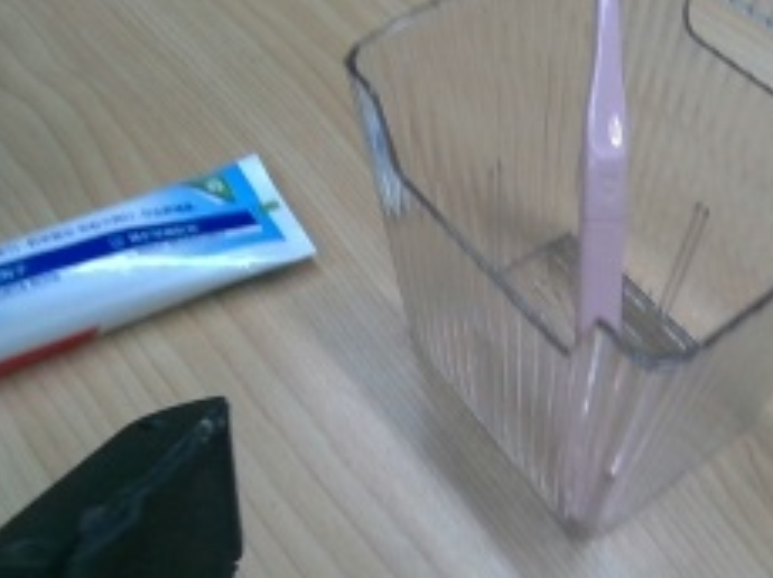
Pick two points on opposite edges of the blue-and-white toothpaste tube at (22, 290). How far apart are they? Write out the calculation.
Physical span ~ 3.8 cm
Edge pixels: (5, 244), (45, 351)
Span in pixels = sqrt((45 - 5)**2 + (351 - 244)**2) = 114 px
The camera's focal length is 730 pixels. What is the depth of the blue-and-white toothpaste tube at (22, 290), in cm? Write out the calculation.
Distance from the camera = focal length * physical span / span in pixels = 730 * 3.8 / 114 = 24.3 cm
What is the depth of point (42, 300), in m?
0.234
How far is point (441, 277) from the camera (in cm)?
18.3
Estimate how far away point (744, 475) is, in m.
0.229
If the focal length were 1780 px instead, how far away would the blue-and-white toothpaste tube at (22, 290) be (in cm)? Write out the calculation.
Distance from the camera = focal length * physical span / span in pixels = 1780 * 3.8 / 114 = 59.3 cm
